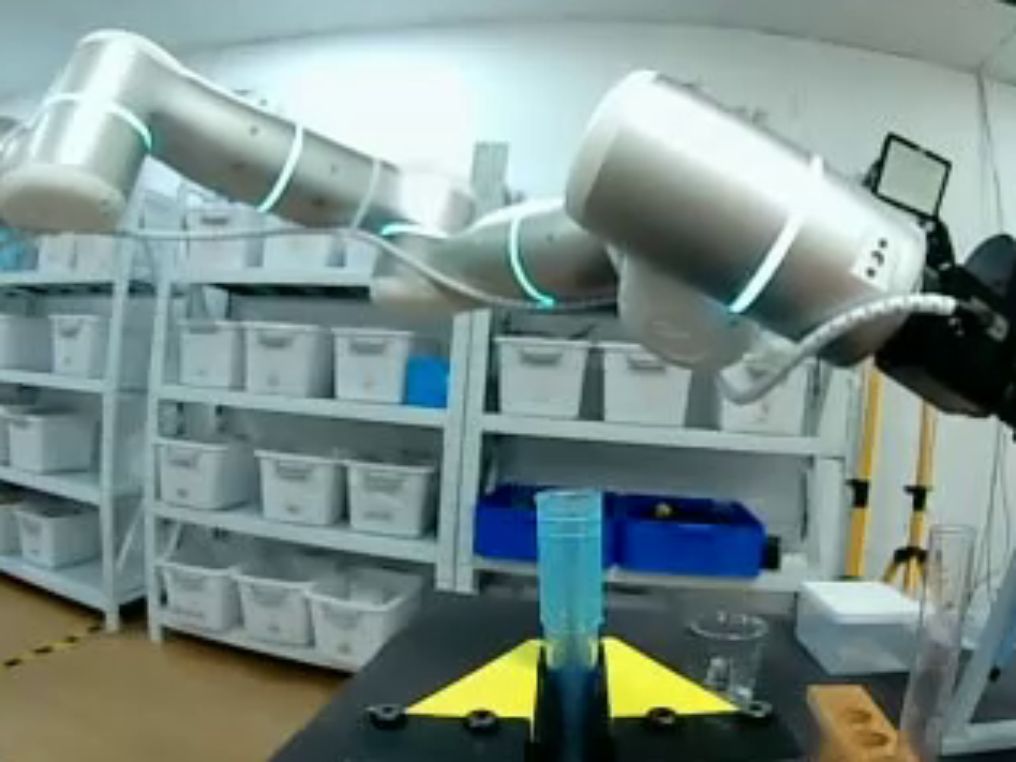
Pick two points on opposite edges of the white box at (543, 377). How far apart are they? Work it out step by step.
Real size ~ 25.1 cm
Edge pixels: (499, 377), (583, 377)
Apparent size = 583 - 499 = 84 px
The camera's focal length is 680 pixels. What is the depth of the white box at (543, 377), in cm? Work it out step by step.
Distance from the camera = focal length * real size / apparent size = 680 * 25.1 / 84 = 203.2 cm
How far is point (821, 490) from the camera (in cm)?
230.4
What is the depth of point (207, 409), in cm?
261.3
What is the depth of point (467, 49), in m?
2.587
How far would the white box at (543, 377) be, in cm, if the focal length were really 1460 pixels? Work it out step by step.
Distance from the camera = focal length * real size / apparent size = 1460 * 25.1 / 84 = 436.3 cm
